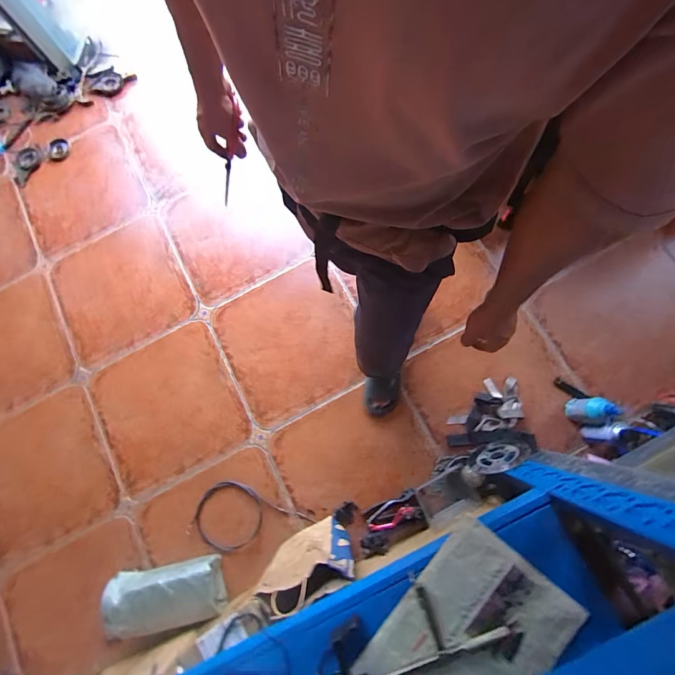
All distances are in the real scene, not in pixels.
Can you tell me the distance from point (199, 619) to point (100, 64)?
2.079 meters

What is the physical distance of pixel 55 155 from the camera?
1.472 m

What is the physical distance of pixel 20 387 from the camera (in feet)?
4.100

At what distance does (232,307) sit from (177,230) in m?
0.381

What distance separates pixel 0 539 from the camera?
3.681 ft

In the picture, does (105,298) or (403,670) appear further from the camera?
(105,298)

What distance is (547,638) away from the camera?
2.204 feet

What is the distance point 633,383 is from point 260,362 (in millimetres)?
1182

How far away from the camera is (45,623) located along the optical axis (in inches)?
41.61

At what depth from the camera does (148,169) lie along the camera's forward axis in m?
1.427

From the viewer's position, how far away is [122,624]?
0.962 meters

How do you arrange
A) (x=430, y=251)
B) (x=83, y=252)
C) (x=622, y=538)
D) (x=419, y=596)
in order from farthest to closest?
(x=83, y=252) > (x=622, y=538) > (x=419, y=596) > (x=430, y=251)

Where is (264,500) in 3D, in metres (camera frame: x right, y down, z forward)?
(-0.229, 0.513, 1.153)

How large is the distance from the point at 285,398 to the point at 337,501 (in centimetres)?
35.6

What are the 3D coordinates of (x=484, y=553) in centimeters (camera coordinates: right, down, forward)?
(28.8, 42.3, 71.6)

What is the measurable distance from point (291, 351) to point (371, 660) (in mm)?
825

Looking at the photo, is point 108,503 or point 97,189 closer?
point 108,503

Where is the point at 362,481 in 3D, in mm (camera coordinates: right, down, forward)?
(75, 442, 1118)

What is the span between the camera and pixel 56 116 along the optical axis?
148.5 cm

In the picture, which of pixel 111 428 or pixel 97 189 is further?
pixel 97 189

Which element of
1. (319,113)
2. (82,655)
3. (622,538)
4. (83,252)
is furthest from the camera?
(83,252)

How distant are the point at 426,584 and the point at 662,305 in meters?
1.202

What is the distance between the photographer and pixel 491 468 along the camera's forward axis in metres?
1.033
